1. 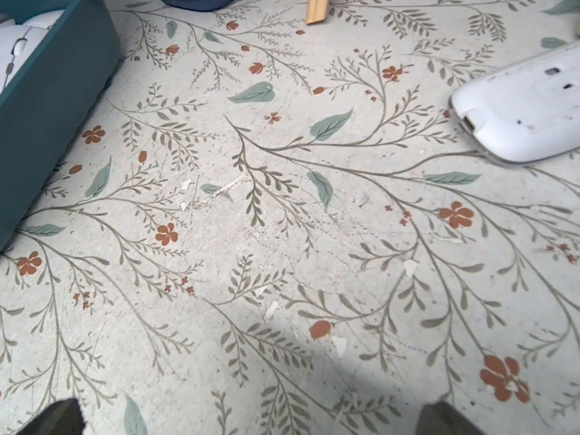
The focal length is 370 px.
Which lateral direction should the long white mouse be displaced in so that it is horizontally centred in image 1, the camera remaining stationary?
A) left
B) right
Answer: A
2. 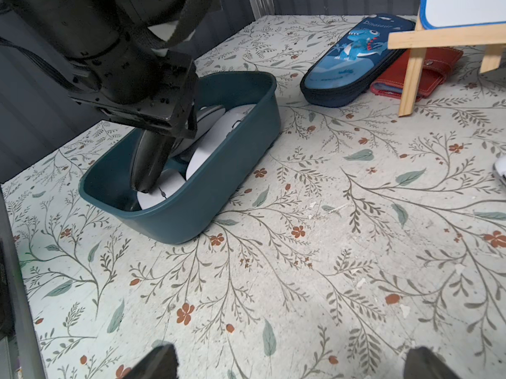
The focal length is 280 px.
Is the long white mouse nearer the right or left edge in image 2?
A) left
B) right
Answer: A
